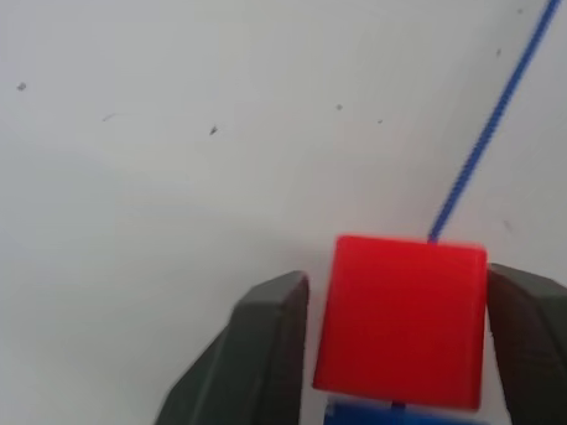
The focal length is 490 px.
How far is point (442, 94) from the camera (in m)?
0.119
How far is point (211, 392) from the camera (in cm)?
6.3
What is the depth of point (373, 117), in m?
0.120
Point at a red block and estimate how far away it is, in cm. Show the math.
Pixel: (404, 326)
Endpoints: (395, 401), (410, 242)
Span in pixels = √((410 − 395)² + (401 − 242)²) = 160 px
True span ≈ 2.9 cm
Depth = focal length × true span / span in pixels = 490 × 2.9 / 160 = 8.9 cm
